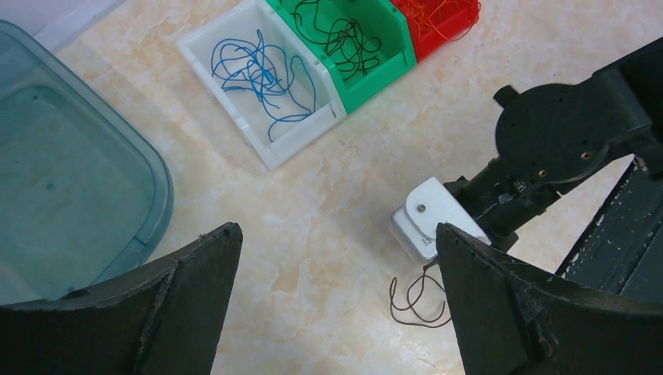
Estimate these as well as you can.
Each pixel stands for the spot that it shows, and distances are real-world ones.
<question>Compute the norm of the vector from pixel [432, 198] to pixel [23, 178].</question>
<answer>50.4cm</answer>
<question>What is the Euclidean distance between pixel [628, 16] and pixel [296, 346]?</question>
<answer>68.1cm</answer>
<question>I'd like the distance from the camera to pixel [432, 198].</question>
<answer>22.9cm</answer>
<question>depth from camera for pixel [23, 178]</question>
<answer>42.5cm</answer>
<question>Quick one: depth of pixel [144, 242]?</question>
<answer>32.9cm</answer>
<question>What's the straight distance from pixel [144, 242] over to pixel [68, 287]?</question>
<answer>15.7cm</answer>
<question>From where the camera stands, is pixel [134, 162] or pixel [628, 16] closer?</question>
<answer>pixel [134, 162]</answer>
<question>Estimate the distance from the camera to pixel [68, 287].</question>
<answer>39.4cm</answer>
